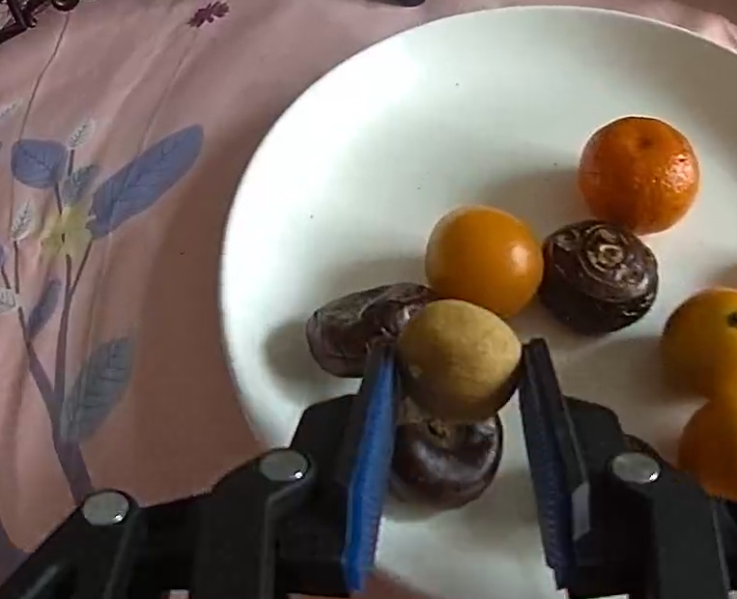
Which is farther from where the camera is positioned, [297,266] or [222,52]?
[222,52]

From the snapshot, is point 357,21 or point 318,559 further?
point 357,21

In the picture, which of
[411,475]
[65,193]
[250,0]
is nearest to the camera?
[411,475]

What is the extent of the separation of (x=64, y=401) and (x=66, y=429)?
11mm

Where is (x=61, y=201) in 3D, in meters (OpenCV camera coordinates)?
(-0.144, -0.039, 0.248)

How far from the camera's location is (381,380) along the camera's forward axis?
0.362ft

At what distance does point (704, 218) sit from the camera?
8.15 inches

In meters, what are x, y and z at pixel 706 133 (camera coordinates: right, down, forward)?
(0.149, -0.070, 0.225)

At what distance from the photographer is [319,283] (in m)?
0.204

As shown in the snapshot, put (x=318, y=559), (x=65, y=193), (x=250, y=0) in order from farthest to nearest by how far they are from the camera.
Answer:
(x=250, y=0) > (x=65, y=193) > (x=318, y=559)

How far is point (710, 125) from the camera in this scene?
0.736 ft

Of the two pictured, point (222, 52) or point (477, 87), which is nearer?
point (477, 87)

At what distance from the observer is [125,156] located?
0.257 m

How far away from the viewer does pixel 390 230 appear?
0.719 ft

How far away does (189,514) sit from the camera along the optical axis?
85 mm

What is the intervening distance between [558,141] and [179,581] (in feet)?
0.717

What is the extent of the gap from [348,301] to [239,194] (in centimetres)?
5.5

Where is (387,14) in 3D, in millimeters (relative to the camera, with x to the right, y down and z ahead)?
(8, -160, 307)

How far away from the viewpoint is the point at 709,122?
22.4 centimetres

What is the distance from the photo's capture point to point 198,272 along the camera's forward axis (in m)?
0.217

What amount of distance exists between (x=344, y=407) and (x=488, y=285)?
8.3 centimetres

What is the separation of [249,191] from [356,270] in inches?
1.84

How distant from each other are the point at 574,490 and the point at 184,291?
6.68 inches
